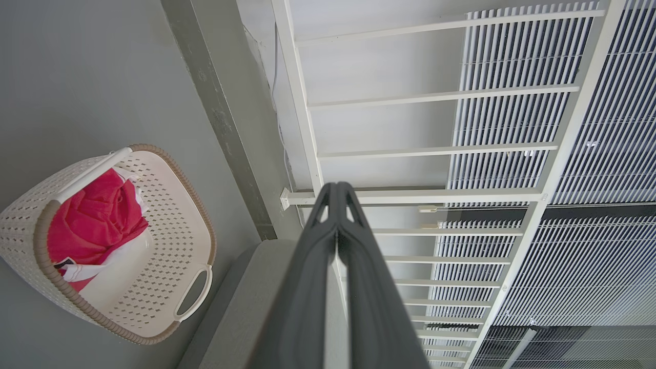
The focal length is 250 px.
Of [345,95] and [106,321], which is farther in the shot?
[345,95]

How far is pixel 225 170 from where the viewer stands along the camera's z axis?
795 mm

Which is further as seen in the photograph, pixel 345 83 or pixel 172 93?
pixel 345 83

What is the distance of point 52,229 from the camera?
27.4 centimetres

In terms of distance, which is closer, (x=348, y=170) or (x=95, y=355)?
(x=95, y=355)

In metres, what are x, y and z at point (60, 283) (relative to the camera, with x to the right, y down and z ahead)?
(-0.305, 0.123, 0.267)

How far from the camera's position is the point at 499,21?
657mm

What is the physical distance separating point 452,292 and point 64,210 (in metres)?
1.509

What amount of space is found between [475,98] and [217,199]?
85.0cm

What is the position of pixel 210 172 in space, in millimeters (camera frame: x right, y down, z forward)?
(-338, -11, 726)

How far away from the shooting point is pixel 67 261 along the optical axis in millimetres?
293

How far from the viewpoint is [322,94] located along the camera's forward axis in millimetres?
1033

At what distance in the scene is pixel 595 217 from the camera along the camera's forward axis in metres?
0.992

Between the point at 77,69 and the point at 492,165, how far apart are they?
44.56 inches

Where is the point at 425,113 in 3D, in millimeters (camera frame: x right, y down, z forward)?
(395, -254, 1005)

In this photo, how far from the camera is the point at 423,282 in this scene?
1257mm

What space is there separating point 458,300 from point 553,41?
3.963 ft

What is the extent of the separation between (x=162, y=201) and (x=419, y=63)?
910 mm

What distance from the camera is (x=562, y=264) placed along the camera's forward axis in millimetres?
1148

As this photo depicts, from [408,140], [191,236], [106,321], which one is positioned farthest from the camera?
[408,140]

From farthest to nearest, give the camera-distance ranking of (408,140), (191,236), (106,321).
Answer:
(408,140)
(191,236)
(106,321)

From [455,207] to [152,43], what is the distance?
3.705 ft

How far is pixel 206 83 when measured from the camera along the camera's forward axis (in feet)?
2.190
